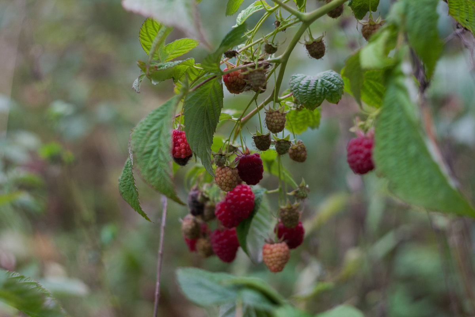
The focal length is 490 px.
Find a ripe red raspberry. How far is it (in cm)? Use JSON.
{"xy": [360, 154], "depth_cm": 26.0}
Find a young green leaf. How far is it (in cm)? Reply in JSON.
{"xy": [156, 149], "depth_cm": 23.4}
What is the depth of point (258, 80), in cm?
25.2
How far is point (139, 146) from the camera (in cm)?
23.7
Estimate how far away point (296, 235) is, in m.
0.339
